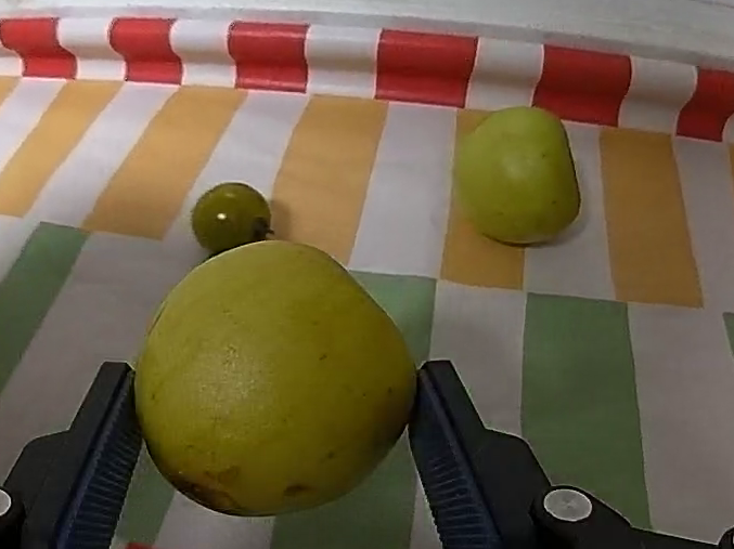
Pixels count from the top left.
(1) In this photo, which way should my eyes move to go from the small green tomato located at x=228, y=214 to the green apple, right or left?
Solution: right
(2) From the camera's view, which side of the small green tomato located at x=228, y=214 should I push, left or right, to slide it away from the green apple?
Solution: right
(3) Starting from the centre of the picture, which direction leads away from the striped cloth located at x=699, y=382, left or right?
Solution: left
